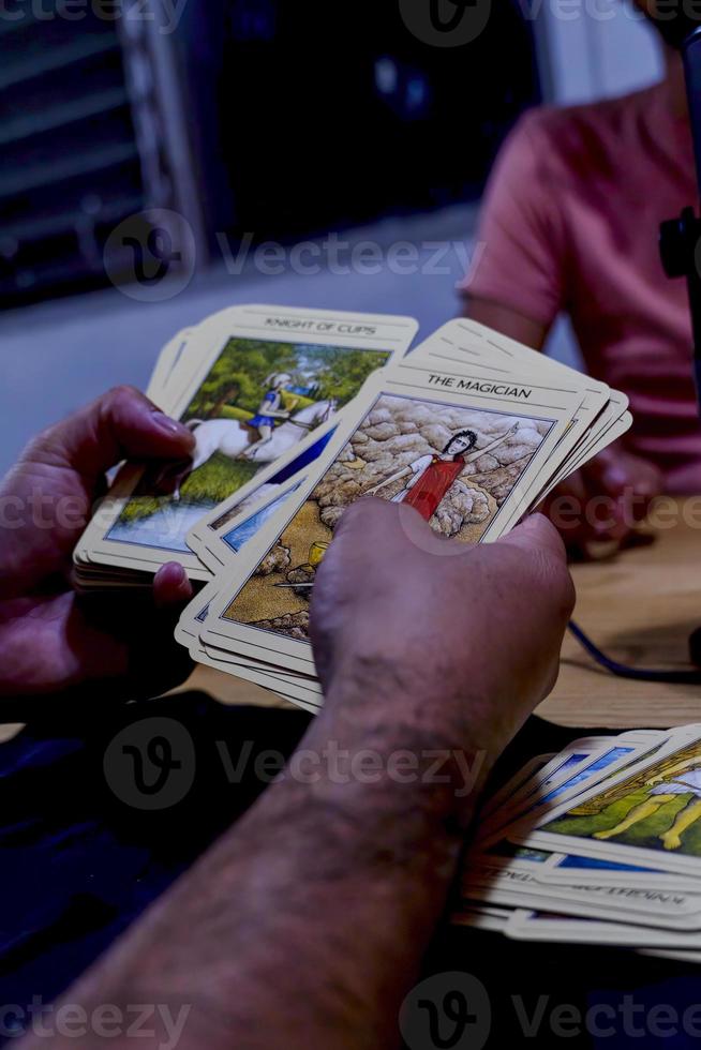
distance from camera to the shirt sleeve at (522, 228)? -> 1.36 meters
